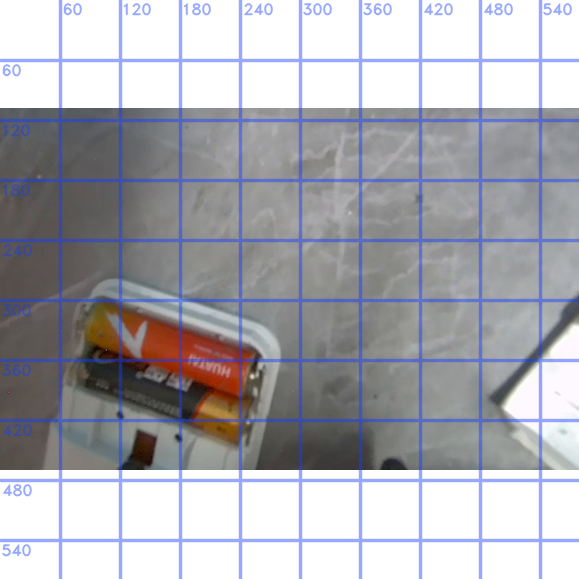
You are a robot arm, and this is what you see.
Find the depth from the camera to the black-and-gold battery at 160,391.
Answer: 101 millimetres
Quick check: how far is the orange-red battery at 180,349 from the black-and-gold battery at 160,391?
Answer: 11 millimetres
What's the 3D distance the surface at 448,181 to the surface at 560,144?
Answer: 23 millimetres
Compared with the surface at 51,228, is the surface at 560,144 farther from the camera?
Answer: No
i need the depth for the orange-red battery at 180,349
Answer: 101 millimetres
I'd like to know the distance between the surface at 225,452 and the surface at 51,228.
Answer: 74 millimetres
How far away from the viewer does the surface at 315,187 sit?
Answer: 99 millimetres
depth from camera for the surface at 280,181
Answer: 100 millimetres
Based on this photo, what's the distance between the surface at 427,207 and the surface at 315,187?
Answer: 26 millimetres
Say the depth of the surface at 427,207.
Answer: 95 millimetres
